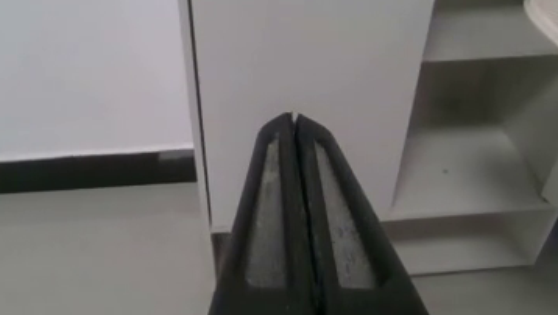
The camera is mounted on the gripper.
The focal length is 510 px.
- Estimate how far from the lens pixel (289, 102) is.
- It's roughly 20.4 in from the lens.
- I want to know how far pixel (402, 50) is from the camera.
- Approximately 19.8 in.
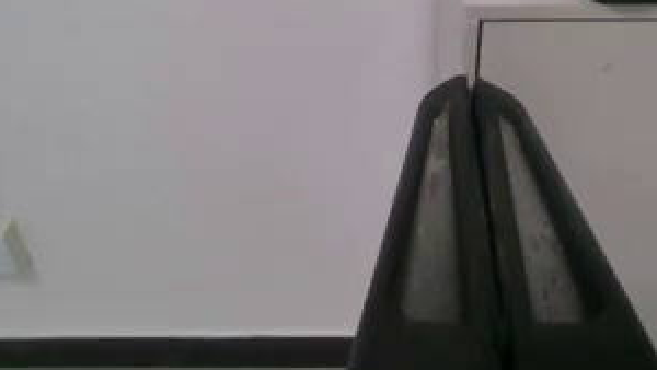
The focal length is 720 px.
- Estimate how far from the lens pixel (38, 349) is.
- It's roughly 40.3 in from the lens.
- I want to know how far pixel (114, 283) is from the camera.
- Approximately 37.3 in.
